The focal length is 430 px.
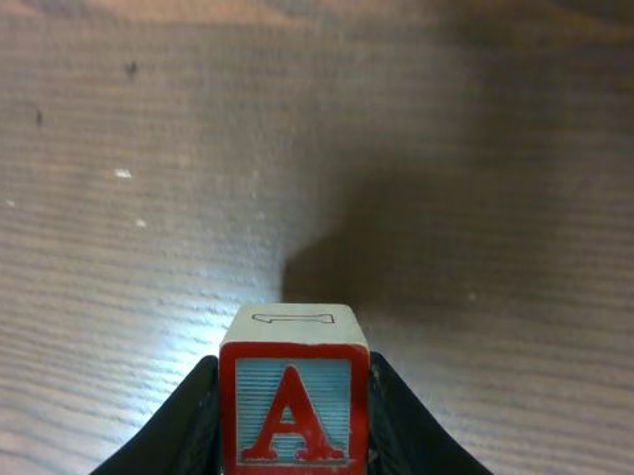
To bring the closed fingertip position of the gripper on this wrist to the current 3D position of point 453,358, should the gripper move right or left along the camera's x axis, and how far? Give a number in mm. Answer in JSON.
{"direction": "right", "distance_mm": 48}

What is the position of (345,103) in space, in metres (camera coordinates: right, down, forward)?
(0.009, -0.042, 0.134)

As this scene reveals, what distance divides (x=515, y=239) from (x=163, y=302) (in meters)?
0.111

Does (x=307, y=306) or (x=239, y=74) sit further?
(x=239, y=74)

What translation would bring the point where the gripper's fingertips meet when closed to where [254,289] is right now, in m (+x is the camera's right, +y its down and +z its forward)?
(-0.013, -0.018, 0.041)

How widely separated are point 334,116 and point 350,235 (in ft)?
0.122

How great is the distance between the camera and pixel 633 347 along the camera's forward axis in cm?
12.7

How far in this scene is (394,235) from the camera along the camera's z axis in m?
0.132

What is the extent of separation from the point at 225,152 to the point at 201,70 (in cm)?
2.8

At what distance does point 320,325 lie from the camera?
96mm

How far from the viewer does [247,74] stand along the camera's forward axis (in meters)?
0.136

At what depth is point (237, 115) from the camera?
0.136 metres

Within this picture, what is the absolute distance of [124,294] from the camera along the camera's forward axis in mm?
139

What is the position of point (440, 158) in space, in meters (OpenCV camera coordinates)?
(0.037, -0.024, 0.131)

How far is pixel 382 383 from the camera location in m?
0.080

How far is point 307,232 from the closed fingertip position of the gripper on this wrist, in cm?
5.4

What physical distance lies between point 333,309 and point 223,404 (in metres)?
0.038

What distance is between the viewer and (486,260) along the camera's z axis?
13.0cm

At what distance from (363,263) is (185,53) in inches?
3.53

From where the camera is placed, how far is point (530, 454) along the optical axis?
0.129 m

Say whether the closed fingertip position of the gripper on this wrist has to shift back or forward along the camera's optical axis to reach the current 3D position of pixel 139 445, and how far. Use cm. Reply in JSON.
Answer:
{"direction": "back", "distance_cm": 3.7}

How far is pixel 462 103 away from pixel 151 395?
0.444ft

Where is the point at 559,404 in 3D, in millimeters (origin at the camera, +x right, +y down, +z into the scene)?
(70, 48, 128)

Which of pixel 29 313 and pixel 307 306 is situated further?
pixel 29 313
